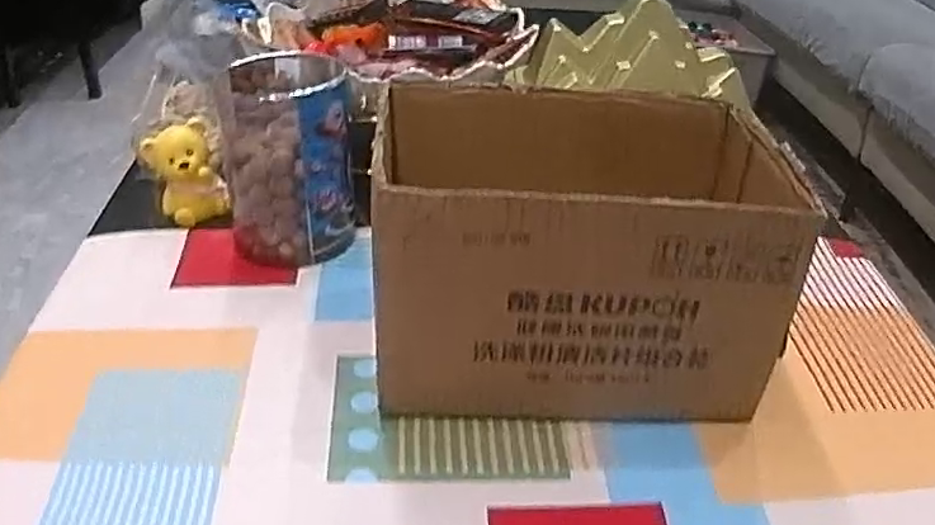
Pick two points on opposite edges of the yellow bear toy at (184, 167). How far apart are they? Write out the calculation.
Physical size ≈ 9.2 cm
Edges: (169, 123), (205, 226)
Apparent size = √((205 - 169)² + (226 - 123)²) = 109 px
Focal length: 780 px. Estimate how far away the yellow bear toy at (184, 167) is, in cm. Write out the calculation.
Depth = focal length · physical size / apparent size = 780 · 9.2 / 109 = 65.8 cm
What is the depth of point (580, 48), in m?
0.540
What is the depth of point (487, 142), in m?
0.486
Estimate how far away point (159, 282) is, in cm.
58.2
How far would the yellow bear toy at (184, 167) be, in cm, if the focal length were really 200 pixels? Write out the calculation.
Depth = focal length · physical size / apparent size = 200 · 9.2 / 109 = 16.9 cm
